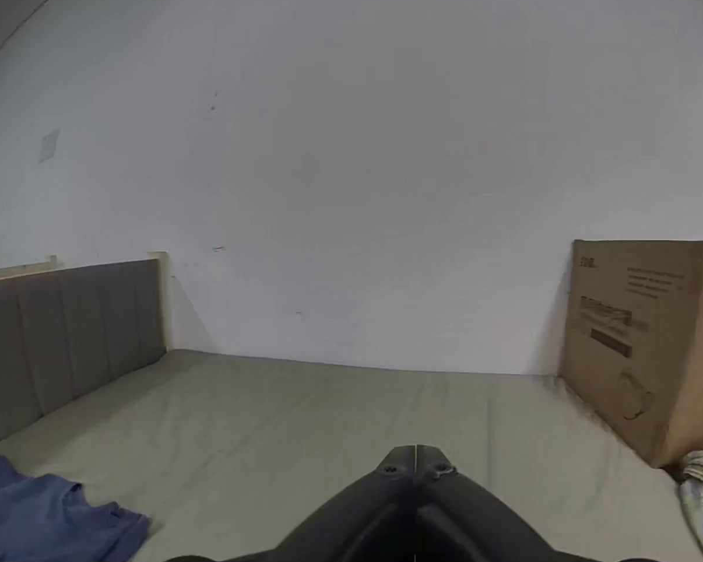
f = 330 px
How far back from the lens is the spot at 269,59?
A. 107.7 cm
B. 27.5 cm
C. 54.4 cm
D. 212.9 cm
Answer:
A
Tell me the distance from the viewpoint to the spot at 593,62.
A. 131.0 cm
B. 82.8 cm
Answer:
B
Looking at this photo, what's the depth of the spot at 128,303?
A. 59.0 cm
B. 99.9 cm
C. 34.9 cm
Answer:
B
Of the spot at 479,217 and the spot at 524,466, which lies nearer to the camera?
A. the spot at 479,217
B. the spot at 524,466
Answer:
B
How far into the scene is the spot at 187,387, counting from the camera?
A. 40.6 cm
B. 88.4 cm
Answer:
B
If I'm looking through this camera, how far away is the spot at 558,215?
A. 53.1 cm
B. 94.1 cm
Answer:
B
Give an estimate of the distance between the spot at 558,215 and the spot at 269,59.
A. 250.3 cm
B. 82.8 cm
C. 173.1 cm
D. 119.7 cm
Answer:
D
